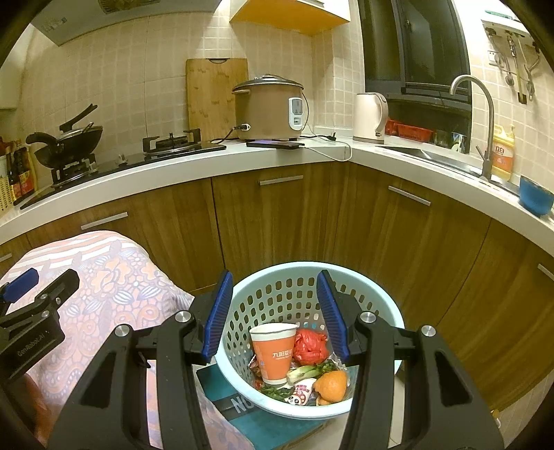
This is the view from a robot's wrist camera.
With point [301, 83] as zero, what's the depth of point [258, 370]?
About -0.722 metres

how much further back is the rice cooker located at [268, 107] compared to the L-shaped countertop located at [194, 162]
About 0.186 metres

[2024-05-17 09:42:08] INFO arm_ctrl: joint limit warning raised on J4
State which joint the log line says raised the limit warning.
The limit warning was raised on J4.

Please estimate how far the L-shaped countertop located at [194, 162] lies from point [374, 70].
About 1.347 metres

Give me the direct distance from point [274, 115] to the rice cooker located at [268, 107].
About 0.035 metres

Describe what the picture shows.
A kitchen with a pale countertop, a wok on the stove and other appliances, with black robot grippers with blue tips in front of a round perforated basket of mixed items.

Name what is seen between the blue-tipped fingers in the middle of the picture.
A round, pale perforated basket with items inside

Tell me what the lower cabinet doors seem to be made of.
The lower cabinet doors seem to be made of brown wood or a wood-look laminate.

